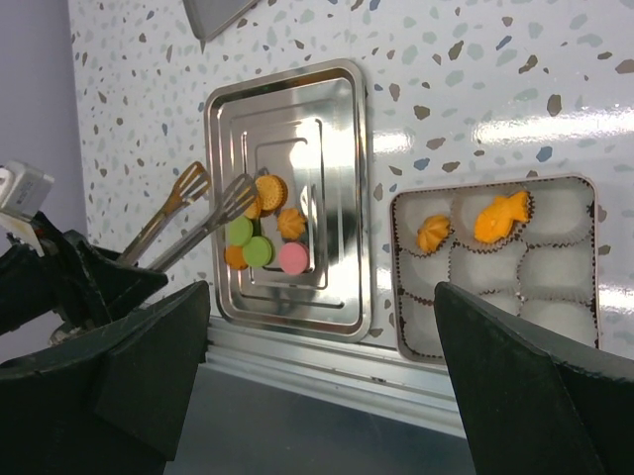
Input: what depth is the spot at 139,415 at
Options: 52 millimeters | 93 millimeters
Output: 93 millimeters
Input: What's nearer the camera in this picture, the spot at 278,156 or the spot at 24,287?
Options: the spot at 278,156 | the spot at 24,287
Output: the spot at 24,287
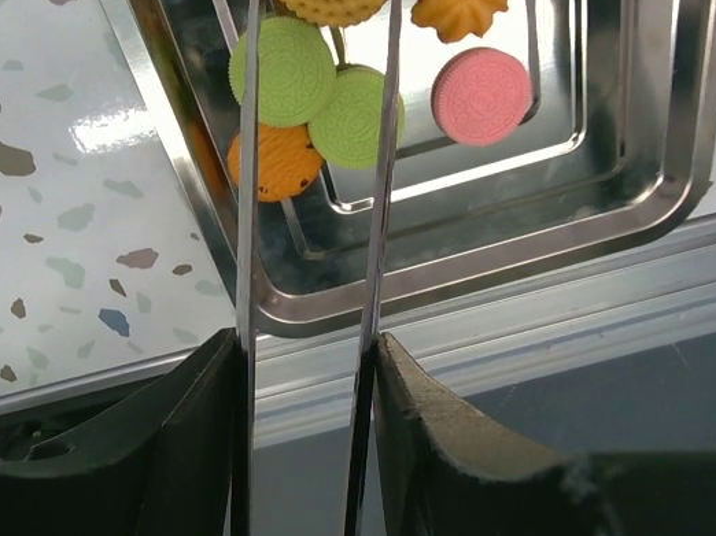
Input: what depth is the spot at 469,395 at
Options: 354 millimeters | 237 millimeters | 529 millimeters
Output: 354 millimeters
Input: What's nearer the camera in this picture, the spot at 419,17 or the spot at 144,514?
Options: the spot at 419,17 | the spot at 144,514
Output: the spot at 144,514
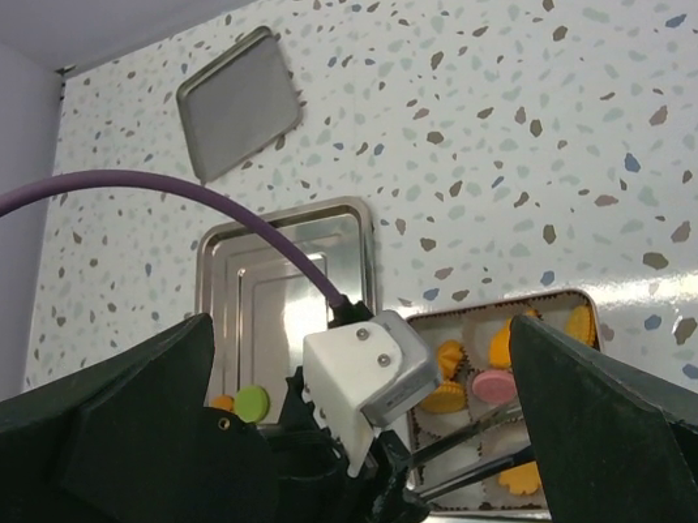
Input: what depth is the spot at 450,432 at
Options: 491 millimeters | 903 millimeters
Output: 491 millimeters
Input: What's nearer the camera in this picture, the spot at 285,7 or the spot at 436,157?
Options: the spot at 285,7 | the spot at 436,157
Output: the spot at 436,157
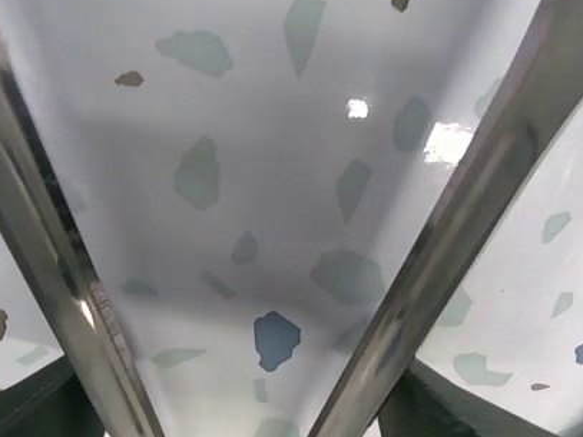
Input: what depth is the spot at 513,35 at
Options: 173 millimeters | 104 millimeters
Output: 104 millimeters
